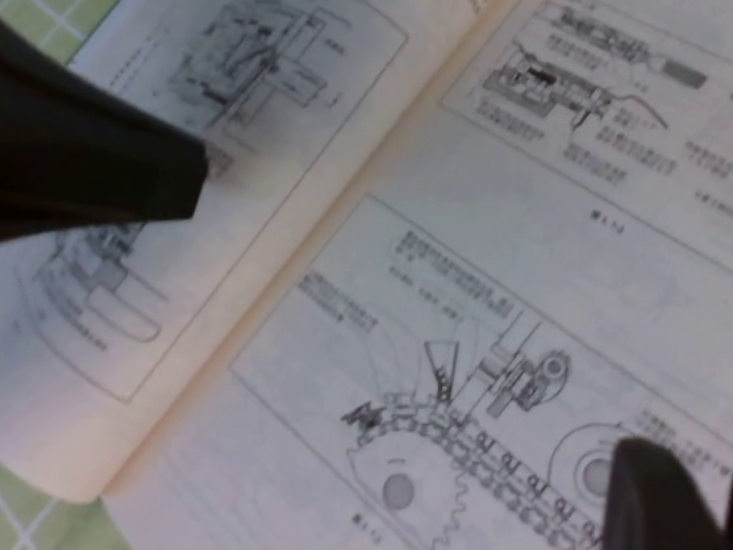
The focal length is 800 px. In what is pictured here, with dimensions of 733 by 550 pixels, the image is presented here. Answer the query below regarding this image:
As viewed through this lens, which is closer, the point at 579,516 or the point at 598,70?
the point at 579,516

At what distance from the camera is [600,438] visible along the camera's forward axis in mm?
227

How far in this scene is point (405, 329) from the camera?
259mm

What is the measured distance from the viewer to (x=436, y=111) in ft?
0.935

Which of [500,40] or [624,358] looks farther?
[500,40]

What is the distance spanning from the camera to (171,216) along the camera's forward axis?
23.2 cm

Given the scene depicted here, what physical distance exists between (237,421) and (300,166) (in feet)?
0.285

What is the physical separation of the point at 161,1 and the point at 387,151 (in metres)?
0.164

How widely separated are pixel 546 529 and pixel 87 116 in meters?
0.165

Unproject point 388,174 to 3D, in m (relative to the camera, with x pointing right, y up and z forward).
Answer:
(0.008, 0.035, 0.279)

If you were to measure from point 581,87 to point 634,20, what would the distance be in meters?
0.030

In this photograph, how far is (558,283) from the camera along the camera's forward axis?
0.816 ft

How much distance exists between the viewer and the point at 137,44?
376 millimetres

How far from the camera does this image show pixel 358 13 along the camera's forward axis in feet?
0.885

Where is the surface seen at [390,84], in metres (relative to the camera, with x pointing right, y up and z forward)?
(0.008, 0.063, 0.265)

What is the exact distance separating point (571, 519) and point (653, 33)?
16.2cm

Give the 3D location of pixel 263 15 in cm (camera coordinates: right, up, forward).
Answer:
(-3.9, 9.9, 30.8)

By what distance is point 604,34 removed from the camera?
276mm

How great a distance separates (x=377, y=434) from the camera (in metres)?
0.250

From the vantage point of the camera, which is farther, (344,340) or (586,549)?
(344,340)

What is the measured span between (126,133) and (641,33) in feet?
0.567
